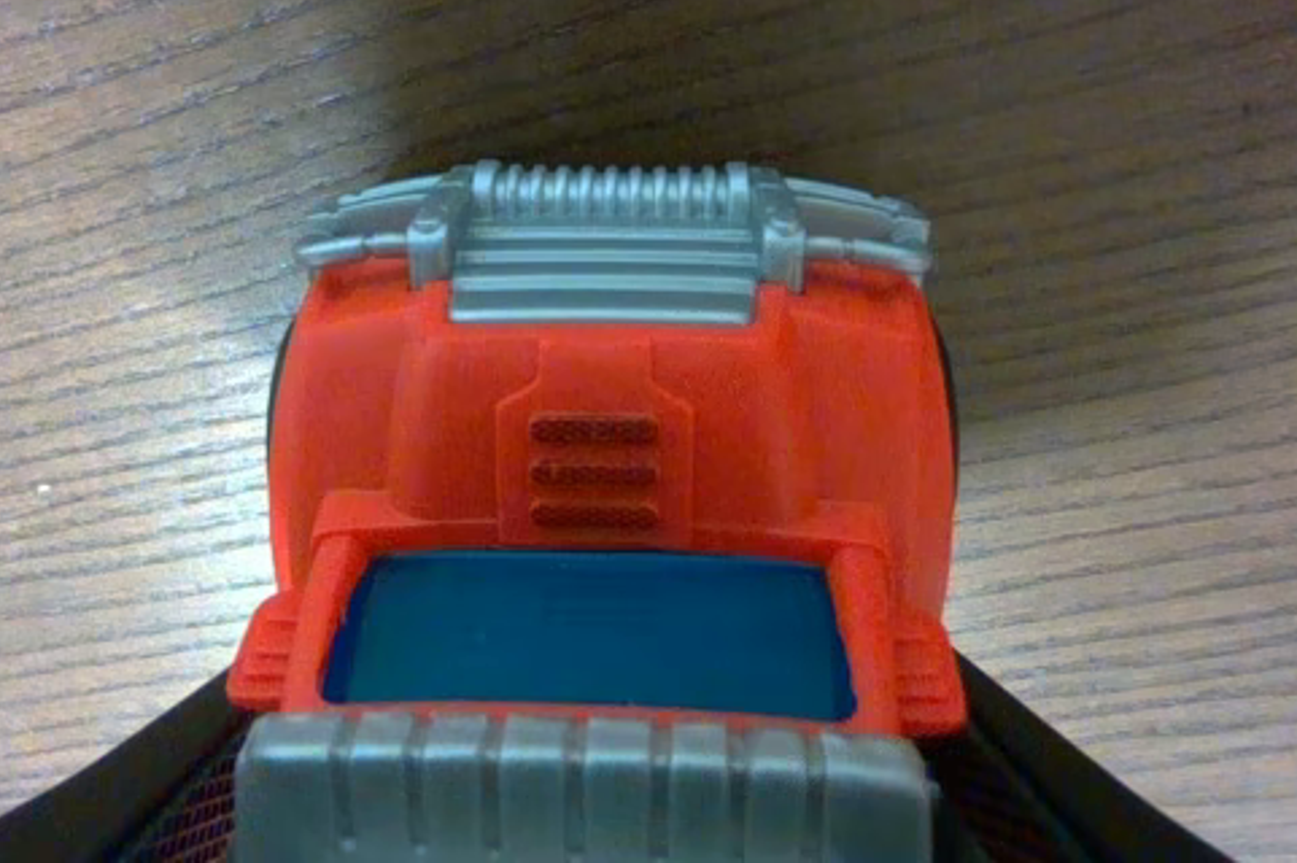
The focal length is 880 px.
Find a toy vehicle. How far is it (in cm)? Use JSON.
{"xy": [599, 659], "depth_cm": 6.5}
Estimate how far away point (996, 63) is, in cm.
9.0
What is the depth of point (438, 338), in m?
0.070
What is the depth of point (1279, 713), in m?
0.125
